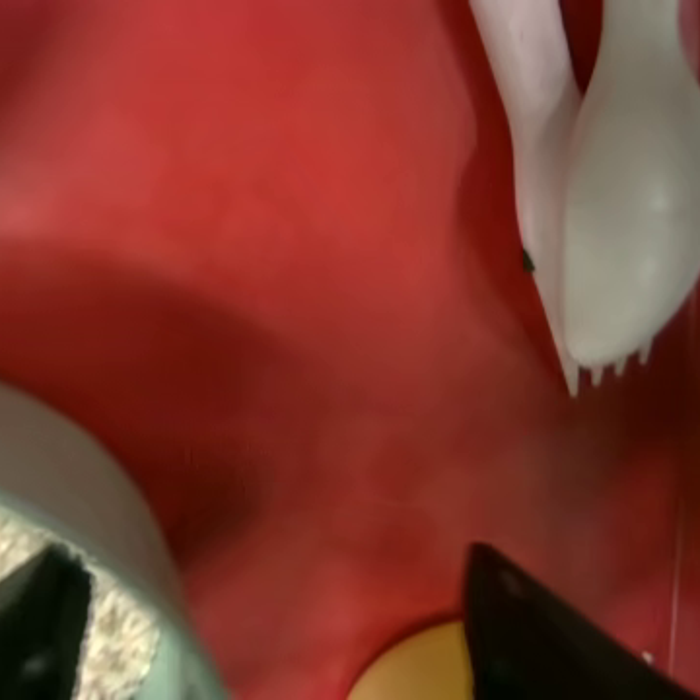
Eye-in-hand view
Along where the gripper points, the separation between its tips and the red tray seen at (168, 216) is 30 millimetres.
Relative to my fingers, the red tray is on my left.
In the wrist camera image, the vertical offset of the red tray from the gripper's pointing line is 47 millimetres up.
